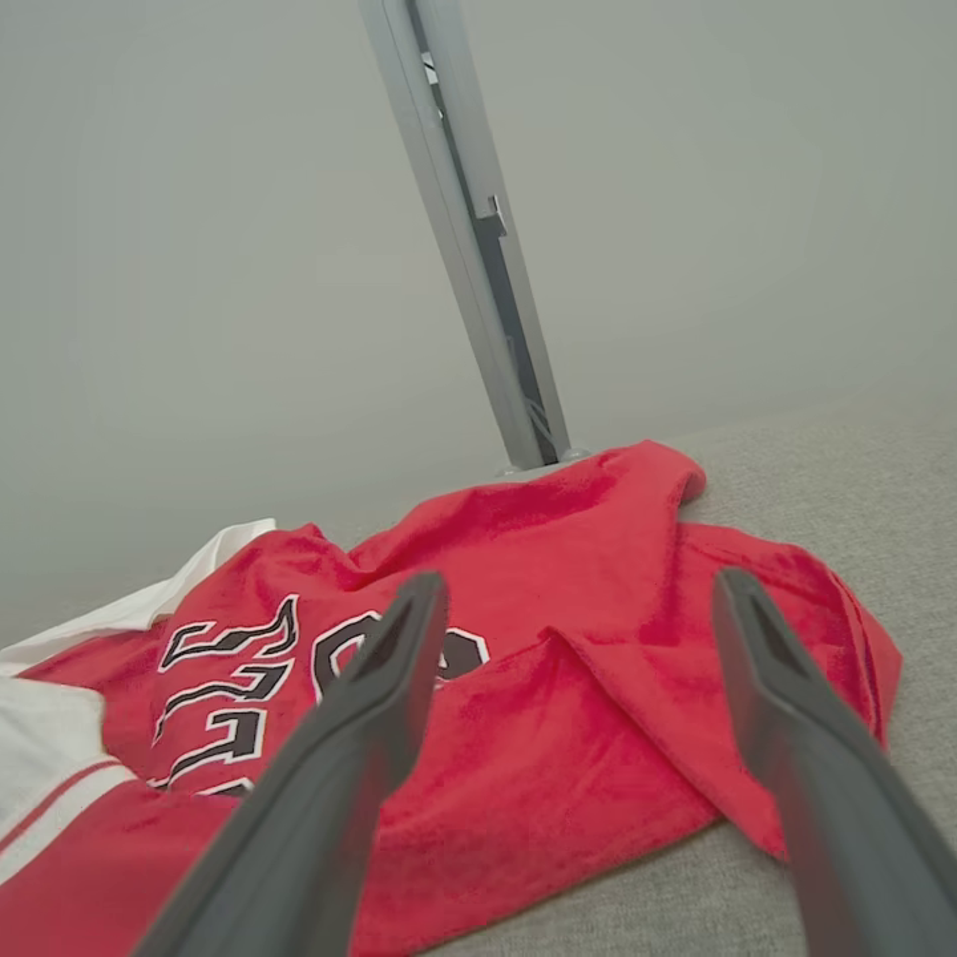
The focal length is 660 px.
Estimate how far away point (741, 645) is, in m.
0.086
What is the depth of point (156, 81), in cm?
52.5
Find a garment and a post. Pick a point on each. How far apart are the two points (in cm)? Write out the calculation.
Garment: pixel (545, 756), depth ≈ 18.3 cm
Post: pixel (473, 239), depth ≈ 60.7 cm
Gap in the image plane ≈ 34.2 cm
Depth gap = 60.7 - 18.3 = 42.4 cm
Total distance = √(gap in the image plane² + depth gap²) = √(34.2² + 42.4²) = 54.5 cm
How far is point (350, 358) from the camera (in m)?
0.647
